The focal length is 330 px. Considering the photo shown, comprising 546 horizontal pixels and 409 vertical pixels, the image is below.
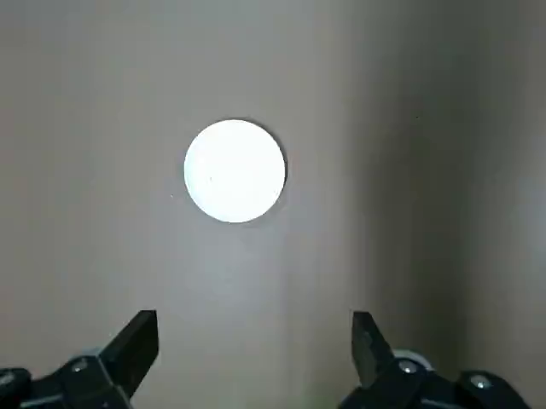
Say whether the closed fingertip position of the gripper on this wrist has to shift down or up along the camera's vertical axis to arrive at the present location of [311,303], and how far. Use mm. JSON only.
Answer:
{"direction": "down", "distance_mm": 132}

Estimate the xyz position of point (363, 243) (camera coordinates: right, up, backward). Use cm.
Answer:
(16.6, -6.3, -61.6)

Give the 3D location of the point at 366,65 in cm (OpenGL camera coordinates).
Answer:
(16.1, 25.2, -57.5)

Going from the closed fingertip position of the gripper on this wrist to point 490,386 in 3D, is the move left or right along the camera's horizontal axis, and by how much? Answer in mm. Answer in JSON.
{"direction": "right", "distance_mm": 65}

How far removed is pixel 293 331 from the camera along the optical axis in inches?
25.49

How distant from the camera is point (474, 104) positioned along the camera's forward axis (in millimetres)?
571

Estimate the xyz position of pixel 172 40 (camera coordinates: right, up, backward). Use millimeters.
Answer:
(-183, 304, -591)

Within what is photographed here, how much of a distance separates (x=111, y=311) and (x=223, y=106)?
46.5 centimetres

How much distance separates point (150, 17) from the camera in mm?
588

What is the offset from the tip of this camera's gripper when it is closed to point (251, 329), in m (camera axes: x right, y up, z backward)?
(-0.038, -0.187, -0.497)

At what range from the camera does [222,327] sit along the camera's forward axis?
656 millimetres

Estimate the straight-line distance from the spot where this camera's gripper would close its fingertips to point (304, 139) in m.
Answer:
0.48

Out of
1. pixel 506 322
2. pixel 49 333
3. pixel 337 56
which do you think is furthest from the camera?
pixel 49 333

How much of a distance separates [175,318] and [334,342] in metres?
0.32

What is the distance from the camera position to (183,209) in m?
0.63

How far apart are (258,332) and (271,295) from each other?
0.271 ft

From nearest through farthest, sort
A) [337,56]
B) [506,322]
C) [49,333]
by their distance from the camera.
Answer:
[337,56] → [506,322] → [49,333]

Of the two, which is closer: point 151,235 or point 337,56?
point 337,56

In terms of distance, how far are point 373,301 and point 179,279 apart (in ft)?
1.24

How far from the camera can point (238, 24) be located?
0.58 m

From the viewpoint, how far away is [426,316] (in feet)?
2.05

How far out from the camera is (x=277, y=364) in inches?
25.94

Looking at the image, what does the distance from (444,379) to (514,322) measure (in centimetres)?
67.4

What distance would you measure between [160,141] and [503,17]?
2.068 feet

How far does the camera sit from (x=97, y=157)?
627 millimetres

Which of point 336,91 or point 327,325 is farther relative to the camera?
point 327,325
